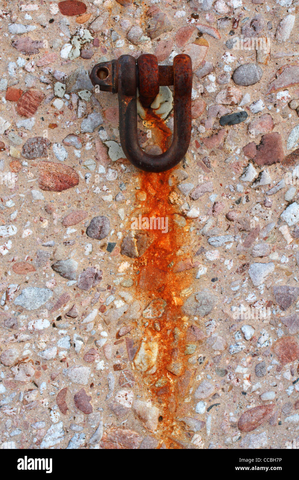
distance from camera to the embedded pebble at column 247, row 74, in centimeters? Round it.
Maybe 46 centimeters.
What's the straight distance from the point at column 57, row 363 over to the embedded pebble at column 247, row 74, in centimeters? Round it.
Roughly 31 centimeters in a straight line.
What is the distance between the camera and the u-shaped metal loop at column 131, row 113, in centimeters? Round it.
42 centimeters.
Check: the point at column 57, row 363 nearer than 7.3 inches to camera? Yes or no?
no
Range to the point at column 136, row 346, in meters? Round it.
Estimated at 0.47 meters.
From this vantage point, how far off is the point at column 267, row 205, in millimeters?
Maybe 472 millimeters.
